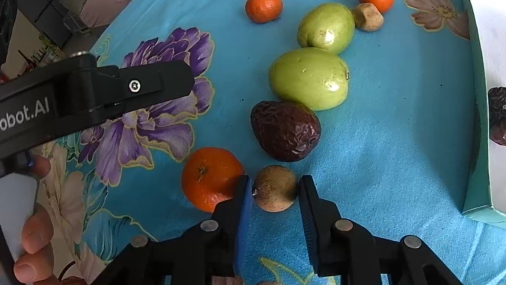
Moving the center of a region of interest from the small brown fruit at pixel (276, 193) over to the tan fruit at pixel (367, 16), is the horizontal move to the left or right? right
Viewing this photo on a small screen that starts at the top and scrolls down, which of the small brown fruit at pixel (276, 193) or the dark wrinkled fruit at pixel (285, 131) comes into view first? the dark wrinkled fruit
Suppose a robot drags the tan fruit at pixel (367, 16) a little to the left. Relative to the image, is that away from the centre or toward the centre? toward the centre
